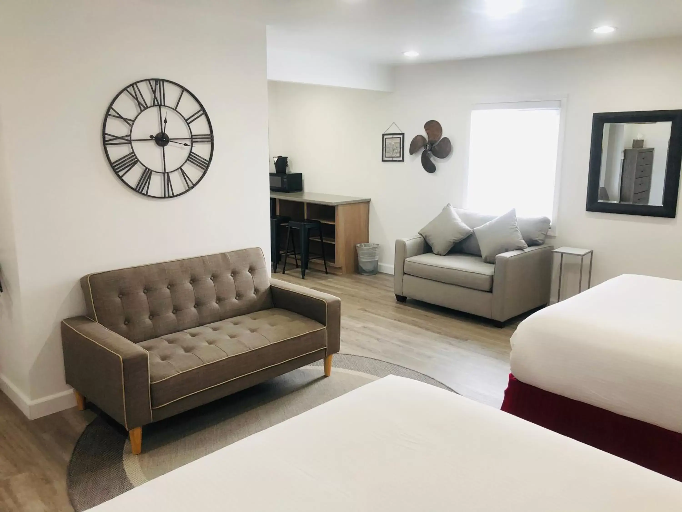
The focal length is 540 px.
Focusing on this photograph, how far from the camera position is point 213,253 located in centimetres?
384

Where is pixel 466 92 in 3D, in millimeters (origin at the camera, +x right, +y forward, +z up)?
(1297, 5570, 1689)

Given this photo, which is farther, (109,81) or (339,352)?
(339,352)

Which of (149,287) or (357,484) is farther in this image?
(149,287)

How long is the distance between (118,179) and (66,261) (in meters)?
0.57

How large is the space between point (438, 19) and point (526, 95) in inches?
73.4

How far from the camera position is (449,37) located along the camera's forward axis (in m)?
4.25

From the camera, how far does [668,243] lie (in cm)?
445

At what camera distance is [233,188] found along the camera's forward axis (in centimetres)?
390

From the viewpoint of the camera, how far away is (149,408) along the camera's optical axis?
267 cm

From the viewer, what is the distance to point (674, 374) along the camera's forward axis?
2.24 m

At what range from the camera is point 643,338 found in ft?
7.93

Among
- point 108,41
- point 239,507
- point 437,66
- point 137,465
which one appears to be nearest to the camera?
point 239,507

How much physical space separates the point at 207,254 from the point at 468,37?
8.59 feet

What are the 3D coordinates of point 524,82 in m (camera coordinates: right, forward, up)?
(1.74, 5.13, 1.65)

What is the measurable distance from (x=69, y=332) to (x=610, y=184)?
14.2 ft

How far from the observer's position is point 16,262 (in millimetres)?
2961

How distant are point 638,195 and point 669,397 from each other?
9.13 ft

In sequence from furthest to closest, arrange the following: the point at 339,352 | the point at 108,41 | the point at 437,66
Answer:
the point at 437,66, the point at 339,352, the point at 108,41

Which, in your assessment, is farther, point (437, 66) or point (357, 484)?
point (437, 66)

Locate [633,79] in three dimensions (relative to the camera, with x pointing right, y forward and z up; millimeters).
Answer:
(2423, 4480, 1462)

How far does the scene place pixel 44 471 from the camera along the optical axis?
261 centimetres

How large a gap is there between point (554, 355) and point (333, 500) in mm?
1627
